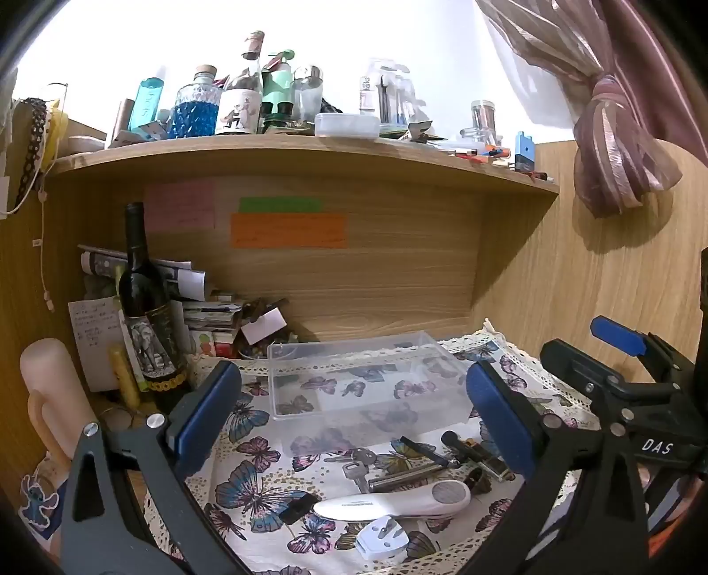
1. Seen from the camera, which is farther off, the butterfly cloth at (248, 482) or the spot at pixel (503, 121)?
It's the spot at pixel (503, 121).
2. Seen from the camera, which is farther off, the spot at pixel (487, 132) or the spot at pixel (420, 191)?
It's the spot at pixel (420, 191).
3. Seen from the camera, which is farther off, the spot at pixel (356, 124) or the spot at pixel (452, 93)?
It's the spot at pixel (452, 93).
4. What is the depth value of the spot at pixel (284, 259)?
Maybe 0.479 meters.
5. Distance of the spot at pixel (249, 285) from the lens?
Depth: 0.473 meters.
